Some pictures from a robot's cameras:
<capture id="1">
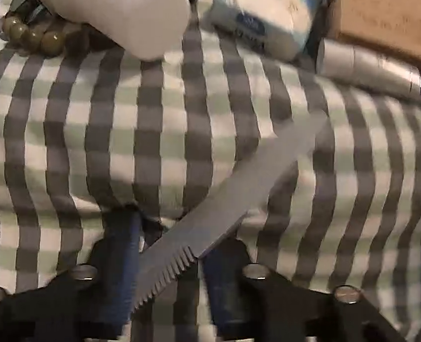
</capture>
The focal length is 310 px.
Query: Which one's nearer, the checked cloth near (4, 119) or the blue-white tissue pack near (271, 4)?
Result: The checked cloth.
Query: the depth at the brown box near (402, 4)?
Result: 5.1 inches.
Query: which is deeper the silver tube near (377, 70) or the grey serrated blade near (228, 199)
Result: The silver tube.
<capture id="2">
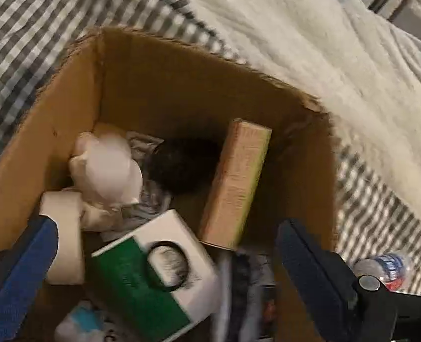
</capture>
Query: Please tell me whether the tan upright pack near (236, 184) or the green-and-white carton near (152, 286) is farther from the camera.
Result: The tan upright pack.
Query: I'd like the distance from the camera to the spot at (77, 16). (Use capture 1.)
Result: 5.1 inches.
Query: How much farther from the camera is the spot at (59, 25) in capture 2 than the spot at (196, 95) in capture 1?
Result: 5.6 inches.
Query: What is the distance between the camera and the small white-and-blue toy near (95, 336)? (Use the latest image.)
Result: 8.1 inches.
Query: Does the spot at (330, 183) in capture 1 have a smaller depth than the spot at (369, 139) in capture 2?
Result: Yes.
